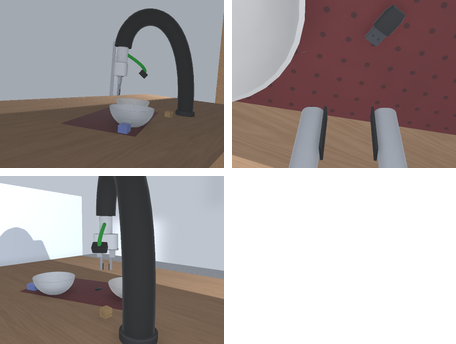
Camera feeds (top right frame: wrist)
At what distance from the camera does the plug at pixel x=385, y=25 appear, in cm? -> around 17.5 cm
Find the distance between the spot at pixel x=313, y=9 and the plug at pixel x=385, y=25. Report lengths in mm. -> around 55 mm
